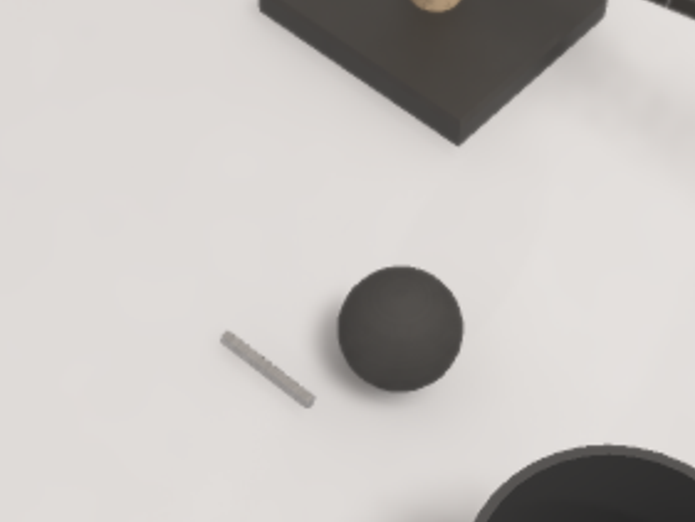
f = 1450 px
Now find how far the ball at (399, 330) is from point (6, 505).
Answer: In the real scene, point (6, 505) and the ball at (399, 330) are separated by 139 millimetres, point to point.
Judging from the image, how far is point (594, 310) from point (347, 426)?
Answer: The real-world distance between point (594, 310) and point (347, 426) is approximately 101 millimetres.
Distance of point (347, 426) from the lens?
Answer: Point (347, 426) lies at roughly 497 millimetres from the camera.
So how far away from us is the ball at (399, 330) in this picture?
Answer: Looking through the camera, the ball at (399, 330) is about 472 millimetres away.
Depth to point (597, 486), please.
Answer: From where the picture was taken, point (597, 486) is about 392 millimetres away.
